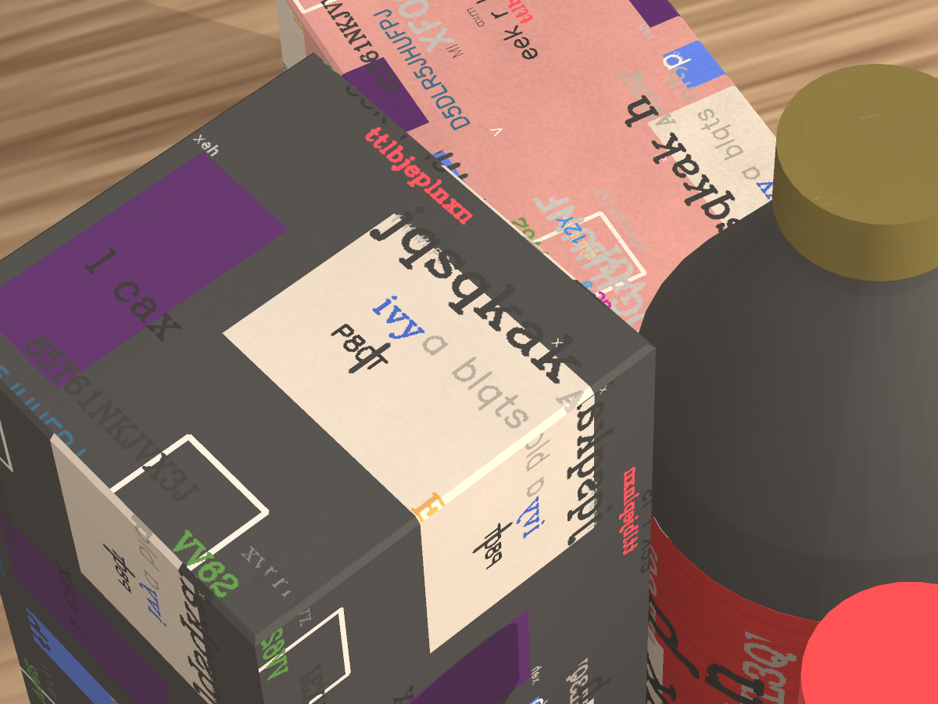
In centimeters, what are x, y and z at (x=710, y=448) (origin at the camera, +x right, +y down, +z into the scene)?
(3.7, 1.5, 49.3)

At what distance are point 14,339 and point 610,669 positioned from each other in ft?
0.356

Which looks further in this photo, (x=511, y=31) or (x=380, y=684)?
(x=511, y=31)

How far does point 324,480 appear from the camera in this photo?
1.358 ft

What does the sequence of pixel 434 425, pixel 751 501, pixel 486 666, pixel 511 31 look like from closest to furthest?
pixel 434 425, pixel 486 666, pixel 751 501, pixel 511 31

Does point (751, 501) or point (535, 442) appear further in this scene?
point (751, 501)

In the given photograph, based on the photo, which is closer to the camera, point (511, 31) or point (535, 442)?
point (535, 442)

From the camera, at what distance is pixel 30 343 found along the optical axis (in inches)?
16.86

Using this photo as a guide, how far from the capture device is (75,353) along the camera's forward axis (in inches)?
16.81

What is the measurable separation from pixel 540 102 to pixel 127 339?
0.197 metres

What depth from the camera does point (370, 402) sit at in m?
0.421

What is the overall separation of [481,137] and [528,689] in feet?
0.544

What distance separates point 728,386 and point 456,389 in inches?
3.11

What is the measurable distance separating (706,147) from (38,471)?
0.673 ft

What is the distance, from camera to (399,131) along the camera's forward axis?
0.448m

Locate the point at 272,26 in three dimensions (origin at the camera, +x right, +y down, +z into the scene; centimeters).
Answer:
(-4.4, -7.3, 73.0)

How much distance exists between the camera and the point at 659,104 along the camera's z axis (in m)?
0.610

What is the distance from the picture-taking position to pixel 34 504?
0.444 metres

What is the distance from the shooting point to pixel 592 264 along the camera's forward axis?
0.588m

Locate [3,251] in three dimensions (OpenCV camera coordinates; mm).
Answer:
(-99, -21, 694)

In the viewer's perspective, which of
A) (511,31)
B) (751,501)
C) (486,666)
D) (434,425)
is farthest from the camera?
(511,31)

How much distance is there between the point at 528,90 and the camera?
0.613 m

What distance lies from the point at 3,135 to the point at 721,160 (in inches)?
7.34
